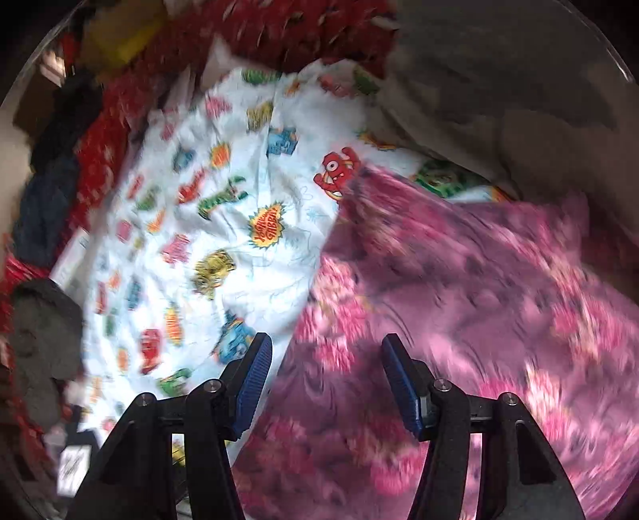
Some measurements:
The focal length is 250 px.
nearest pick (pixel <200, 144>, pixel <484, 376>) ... Pixel <484, 376>
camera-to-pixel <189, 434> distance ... 51 millimetres
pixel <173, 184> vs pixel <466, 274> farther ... Pixel <173, 184>
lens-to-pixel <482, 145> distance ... 123 millimetres
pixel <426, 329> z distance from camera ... 124 millimetres
